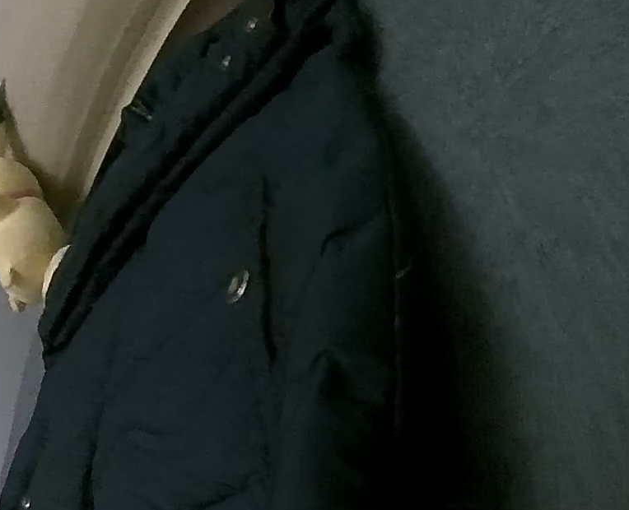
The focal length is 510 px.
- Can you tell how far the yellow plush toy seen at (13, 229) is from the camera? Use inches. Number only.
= 31.9
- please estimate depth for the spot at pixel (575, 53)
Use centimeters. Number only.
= 15.4
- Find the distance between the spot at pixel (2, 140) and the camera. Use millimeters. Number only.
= 889
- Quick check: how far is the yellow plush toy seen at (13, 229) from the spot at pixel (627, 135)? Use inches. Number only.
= 36.5
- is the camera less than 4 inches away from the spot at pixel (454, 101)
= no
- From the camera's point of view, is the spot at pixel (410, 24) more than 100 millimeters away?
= yes
